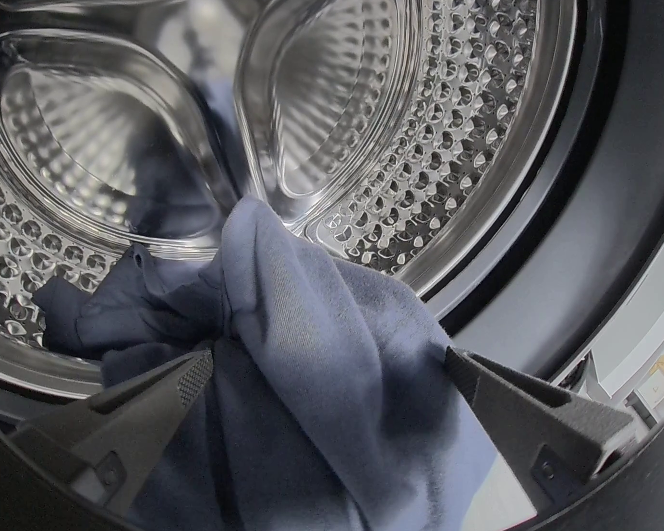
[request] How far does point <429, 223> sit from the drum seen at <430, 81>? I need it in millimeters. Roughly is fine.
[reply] 174
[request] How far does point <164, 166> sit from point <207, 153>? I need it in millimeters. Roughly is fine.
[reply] 49
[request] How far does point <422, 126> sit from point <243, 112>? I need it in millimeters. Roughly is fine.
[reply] 209
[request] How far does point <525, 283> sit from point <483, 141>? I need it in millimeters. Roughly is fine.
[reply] 154
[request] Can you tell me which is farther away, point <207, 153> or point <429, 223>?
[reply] point <429, 223>
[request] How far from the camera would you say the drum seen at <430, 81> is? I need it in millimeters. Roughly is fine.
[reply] 238
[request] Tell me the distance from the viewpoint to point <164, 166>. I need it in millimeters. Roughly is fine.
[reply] 215
